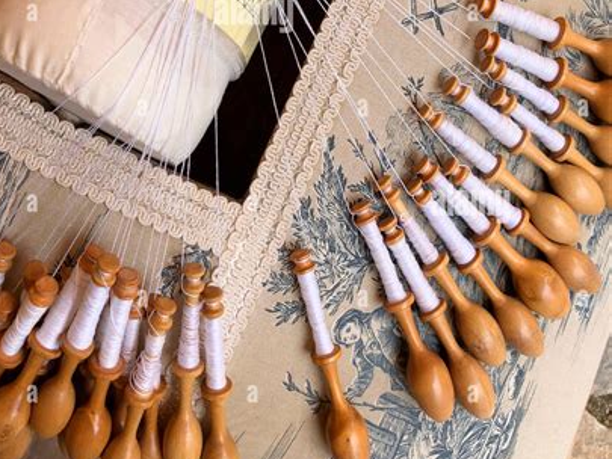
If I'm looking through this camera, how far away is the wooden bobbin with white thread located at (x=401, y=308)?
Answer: around 62 centimetres
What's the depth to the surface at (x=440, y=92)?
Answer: around 65 centimetres
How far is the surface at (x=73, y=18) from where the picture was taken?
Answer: around 57 centimetres
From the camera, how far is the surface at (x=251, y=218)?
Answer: around 60 centimetres
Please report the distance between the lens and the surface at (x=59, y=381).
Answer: around 58 centimetres
